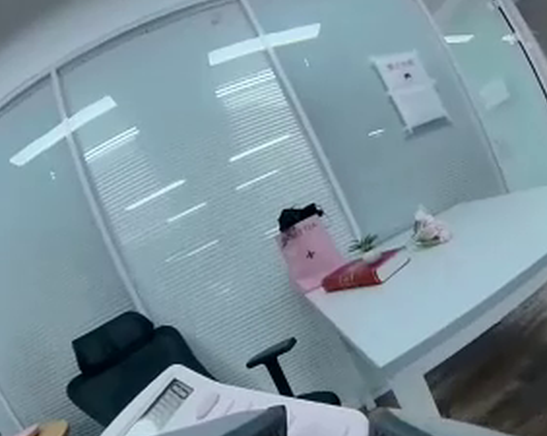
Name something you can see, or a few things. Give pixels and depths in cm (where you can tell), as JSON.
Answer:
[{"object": "calculator", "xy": [165, 398]}, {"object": "table", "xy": [513, 249], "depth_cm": 53.5}]

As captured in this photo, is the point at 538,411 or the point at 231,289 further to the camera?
the point at 231,289

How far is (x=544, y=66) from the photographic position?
1.726 metres

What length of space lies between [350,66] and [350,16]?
385 millimetres

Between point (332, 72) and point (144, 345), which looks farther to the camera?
point (332, 72)

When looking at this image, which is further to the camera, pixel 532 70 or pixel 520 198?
pixel 532 70

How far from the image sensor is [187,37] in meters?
1.560

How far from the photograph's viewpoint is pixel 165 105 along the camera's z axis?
4.928 feet

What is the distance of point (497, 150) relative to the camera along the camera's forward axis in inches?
62.76

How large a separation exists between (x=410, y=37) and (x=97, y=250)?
85.67 inches

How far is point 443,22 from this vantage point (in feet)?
5.710

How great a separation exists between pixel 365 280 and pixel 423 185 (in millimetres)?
977

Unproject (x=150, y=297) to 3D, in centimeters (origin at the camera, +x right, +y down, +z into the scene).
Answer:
(-61.1, 37.2, 138.0)

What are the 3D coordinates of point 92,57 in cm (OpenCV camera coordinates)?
(-104.0, -92.7, 152.4)

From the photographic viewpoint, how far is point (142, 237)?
1.416 meters

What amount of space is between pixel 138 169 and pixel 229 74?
2.212ft

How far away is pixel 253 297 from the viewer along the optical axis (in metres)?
1.402

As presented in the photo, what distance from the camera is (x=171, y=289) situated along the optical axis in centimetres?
138.9
